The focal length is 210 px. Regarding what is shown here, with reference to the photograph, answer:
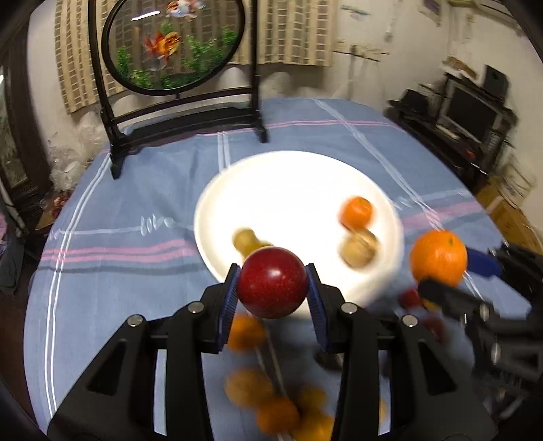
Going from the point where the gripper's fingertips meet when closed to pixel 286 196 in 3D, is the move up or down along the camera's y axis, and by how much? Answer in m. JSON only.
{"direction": "up", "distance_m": 0.062}

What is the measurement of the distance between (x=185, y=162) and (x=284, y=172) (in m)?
0.188

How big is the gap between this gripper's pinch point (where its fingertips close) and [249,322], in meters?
0.067

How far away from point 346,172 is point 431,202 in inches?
7.03

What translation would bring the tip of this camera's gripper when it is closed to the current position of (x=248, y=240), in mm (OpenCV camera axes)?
(-23, -9, 89)

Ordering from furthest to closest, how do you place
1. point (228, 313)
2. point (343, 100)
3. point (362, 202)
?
point (343, 100) > point (362, 202) > point (228, 313)

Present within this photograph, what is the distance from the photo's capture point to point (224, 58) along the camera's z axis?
12.98 inches

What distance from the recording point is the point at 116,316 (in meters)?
0.171

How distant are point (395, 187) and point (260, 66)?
3.051ft

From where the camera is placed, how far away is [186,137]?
437 mm

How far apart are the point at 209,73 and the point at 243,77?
674 millimetres

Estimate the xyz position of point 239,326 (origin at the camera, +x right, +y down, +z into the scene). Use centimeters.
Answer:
(-2.7, 9.4, 15.7)

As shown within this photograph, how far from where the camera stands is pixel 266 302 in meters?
0.092

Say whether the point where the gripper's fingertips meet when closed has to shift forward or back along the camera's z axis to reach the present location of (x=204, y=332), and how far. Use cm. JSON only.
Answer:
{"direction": "back", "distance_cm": 6.5}

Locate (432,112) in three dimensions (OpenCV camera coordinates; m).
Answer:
(1.175, -0.745, 1.037)

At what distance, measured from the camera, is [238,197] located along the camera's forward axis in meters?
0.288

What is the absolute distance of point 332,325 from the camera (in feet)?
0.234

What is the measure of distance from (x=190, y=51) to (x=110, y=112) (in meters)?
0.221

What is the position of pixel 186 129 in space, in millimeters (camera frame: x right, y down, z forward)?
(-191, -194, 413)

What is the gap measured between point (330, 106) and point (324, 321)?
0.624 meters

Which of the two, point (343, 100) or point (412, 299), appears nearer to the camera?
point (412, 299)

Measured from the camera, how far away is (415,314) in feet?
0.591

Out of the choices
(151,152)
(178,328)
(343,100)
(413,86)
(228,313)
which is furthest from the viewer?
(413,86)

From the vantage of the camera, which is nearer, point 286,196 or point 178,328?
point 178,328

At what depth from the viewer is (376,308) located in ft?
0.630

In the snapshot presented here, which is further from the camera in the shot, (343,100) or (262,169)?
(343,100)

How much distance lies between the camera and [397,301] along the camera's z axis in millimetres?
195
